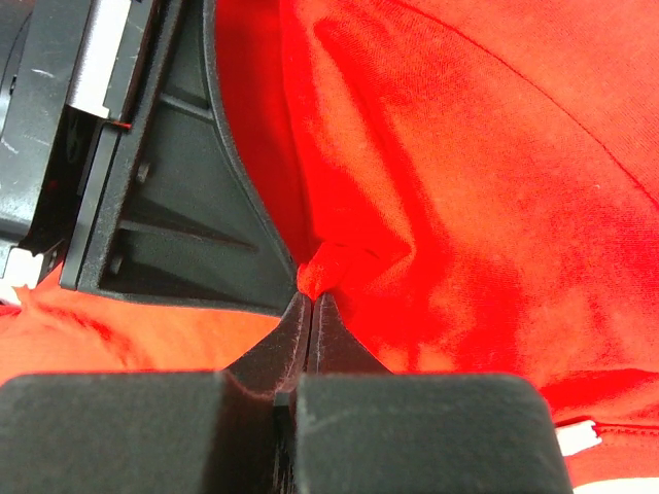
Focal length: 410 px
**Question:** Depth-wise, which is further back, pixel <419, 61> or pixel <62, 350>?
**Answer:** pixel <62, 350>

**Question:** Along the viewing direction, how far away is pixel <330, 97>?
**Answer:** about 5.7 inches

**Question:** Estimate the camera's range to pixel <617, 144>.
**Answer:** about 5.0 inches

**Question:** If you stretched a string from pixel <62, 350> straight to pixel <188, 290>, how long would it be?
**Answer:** about 8.0 inches

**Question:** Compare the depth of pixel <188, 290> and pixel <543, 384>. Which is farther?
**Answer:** pixel <543, 384>

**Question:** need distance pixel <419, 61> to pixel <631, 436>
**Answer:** about 6.5 inches

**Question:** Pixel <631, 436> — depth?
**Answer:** about 6.1 inches

